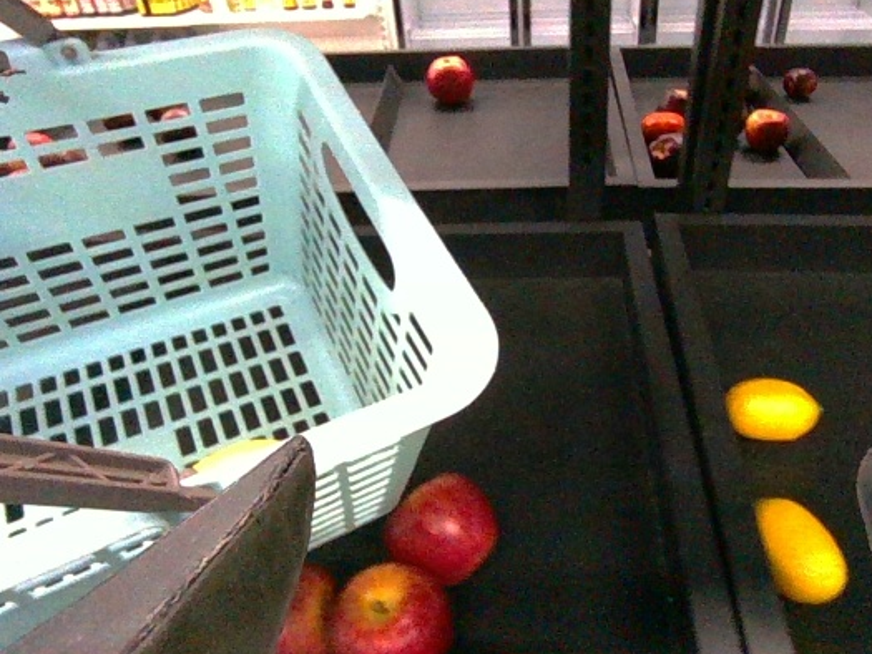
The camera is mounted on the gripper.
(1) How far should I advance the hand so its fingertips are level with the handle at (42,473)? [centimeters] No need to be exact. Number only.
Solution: 5
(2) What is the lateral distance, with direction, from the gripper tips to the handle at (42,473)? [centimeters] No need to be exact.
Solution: left: 14
